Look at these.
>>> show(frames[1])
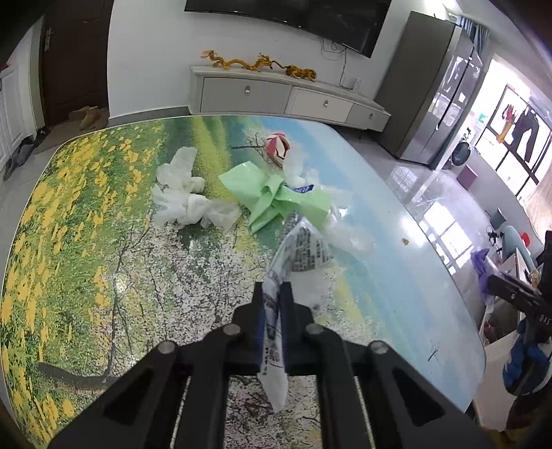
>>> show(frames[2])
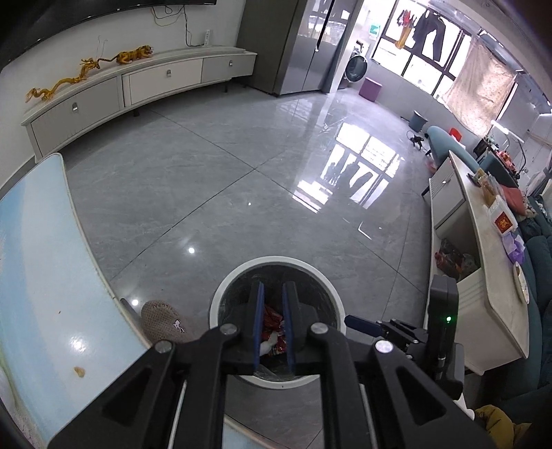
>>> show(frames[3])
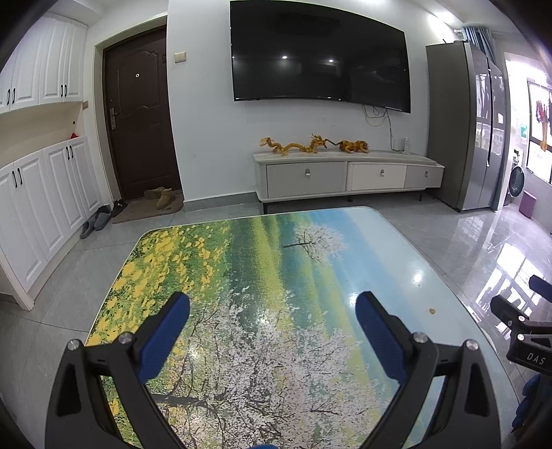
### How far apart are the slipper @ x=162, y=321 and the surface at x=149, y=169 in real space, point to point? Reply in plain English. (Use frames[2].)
Going straight from the slipper @ x=162, y=321 to the surface at x=149, y=169 covers 675 mm.

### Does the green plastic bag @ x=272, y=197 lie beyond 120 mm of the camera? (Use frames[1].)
Yep.

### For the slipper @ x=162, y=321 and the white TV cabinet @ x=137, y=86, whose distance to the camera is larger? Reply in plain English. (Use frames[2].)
Ranking the slipper @ x=162, y=321 and the white TV cabinet @ x=137, y=86 by depth, the farther comes out as the white TV cabinet.

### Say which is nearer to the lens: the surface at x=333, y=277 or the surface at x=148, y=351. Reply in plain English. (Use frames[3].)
Of the surface at x=333, y=277 and the surface at x=148, y=351, nearest the camera position is the surface at x=148, y=351.

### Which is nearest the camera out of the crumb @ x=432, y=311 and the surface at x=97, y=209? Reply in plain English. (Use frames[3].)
Out of the crumb @ x=432, y=311 and the surface at x=97, y=209, closest to the camera is the crumb @ x=432, y=311.

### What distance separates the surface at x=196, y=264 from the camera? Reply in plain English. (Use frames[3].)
The surface at x=196, y=264 appears at a camera distance of 350 mm.

